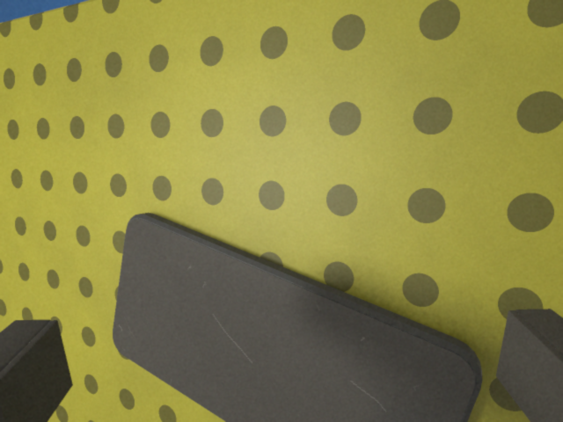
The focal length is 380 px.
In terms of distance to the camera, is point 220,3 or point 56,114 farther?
point 56,114

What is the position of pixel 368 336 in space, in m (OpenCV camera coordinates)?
(0.030, 0.043, 0.129)

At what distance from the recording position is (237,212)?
0.16 meters

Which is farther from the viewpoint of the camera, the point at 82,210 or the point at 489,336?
the point at 82,210

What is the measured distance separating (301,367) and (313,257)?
1.65 inches

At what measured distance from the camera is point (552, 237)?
0.358ft

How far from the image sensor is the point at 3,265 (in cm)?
24.3

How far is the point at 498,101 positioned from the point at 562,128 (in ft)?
0.06

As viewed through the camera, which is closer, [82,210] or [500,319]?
[500,319]

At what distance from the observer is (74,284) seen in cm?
21.2

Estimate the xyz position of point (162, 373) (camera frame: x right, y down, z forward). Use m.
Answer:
(-0.056, 0.076, 0.176)

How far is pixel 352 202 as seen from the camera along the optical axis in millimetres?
135

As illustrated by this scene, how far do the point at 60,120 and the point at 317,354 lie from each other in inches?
6.98

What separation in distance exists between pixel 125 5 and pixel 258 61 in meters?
0.08

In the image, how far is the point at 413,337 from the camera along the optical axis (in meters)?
0.12

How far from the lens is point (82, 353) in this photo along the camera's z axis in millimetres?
216

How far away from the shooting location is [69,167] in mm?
203
